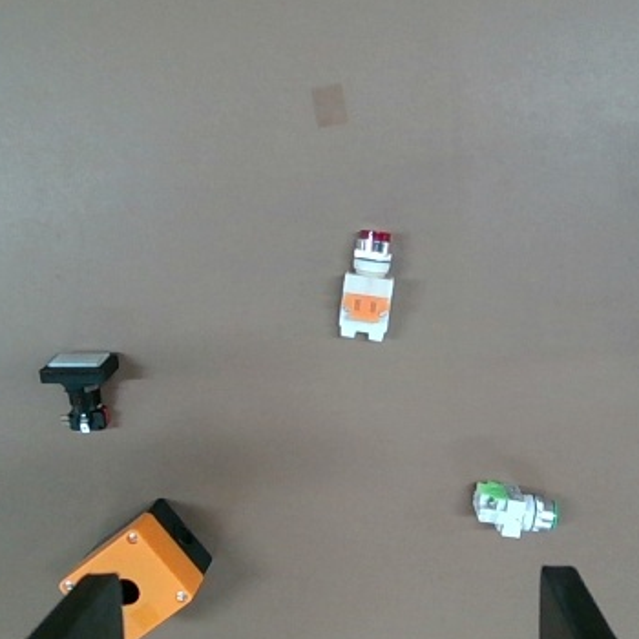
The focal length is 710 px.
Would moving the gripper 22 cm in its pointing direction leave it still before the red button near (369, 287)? Yes
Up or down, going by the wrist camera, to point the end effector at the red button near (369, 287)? Up
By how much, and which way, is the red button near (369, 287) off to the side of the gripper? Right 0.2 cm
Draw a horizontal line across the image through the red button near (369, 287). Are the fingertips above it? No
